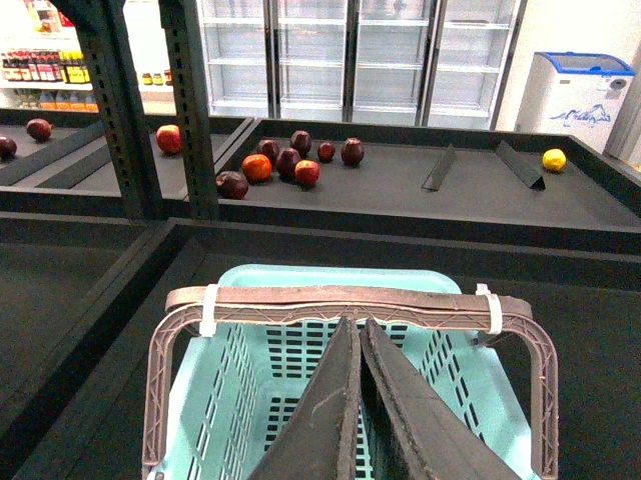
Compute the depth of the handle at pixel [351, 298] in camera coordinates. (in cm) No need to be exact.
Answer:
About 27cm.
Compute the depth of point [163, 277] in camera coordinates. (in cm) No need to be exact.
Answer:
About 74cm.
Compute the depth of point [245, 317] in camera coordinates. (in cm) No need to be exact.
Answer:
About 27cm.
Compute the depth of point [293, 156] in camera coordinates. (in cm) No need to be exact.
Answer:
About 120cm.
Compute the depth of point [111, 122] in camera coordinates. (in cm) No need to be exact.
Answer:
About 76cm.
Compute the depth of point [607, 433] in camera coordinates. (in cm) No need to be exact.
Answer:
About 51cm.
